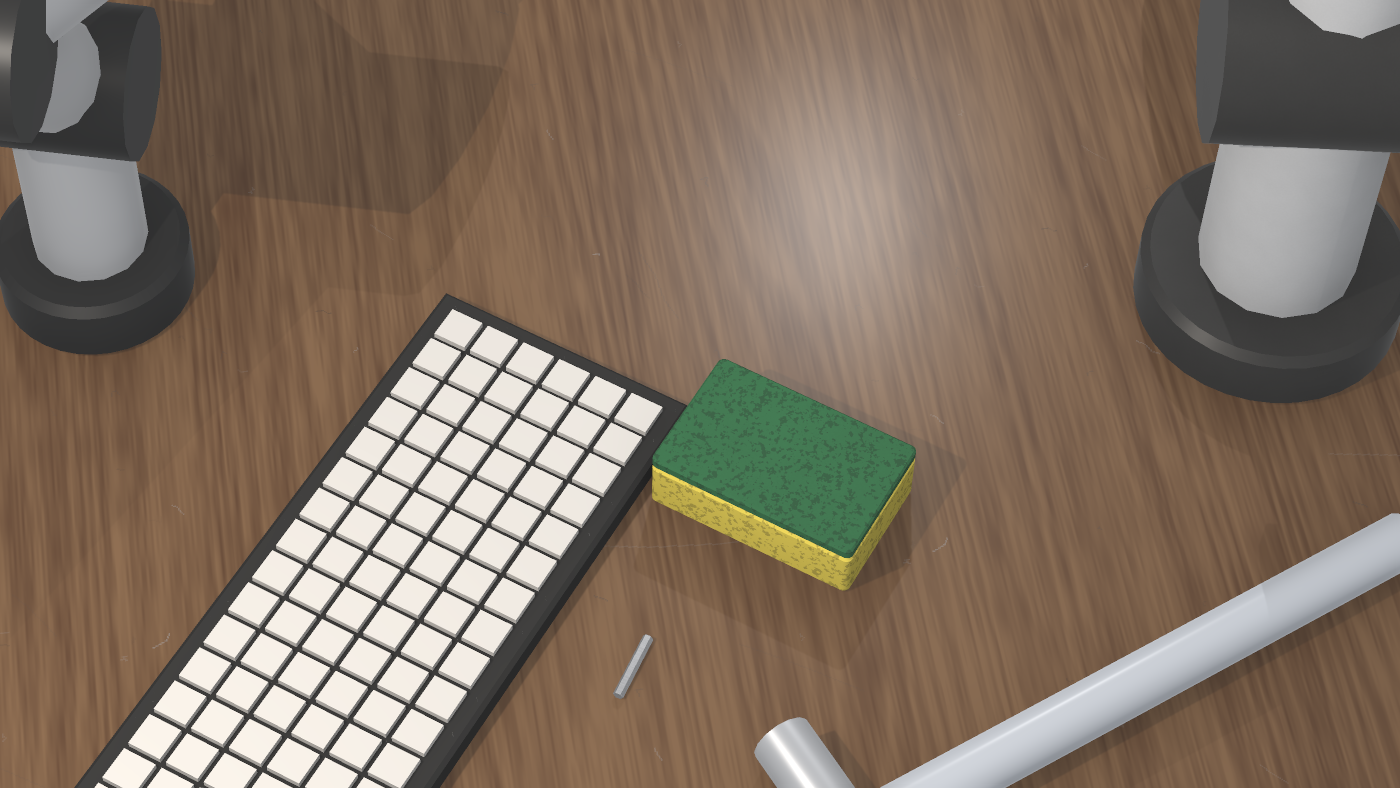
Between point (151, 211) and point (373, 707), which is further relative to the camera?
point (151, 211)

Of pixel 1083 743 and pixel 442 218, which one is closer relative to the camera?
pixel 1083 743

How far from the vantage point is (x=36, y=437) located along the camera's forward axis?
5.134 ft

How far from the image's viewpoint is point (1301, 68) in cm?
143.2

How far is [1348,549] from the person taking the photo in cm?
151.5

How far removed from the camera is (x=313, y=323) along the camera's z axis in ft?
5.267

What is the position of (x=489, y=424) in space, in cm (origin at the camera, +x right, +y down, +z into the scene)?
(-9.5, 1.4, 155.4)

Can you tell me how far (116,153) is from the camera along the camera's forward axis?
4.864 feet

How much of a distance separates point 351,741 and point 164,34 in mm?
425

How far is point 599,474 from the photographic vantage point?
5.051 feet

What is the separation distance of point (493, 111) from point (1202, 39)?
366 mm

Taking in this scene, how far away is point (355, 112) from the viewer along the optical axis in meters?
1.680

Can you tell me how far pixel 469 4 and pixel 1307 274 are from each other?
0.446 meters

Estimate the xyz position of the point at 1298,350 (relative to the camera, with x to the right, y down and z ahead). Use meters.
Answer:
(0.272, -0.020, 1.566)

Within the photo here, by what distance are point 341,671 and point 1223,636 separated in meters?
0.380

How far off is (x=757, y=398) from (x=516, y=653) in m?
0.162

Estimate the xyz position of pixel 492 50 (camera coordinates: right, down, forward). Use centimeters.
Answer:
(-10.2, -17.0, 170.5)

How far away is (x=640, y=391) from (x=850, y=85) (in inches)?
8.71

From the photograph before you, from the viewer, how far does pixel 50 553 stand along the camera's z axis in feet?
5.016

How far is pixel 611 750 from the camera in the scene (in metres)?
1.478
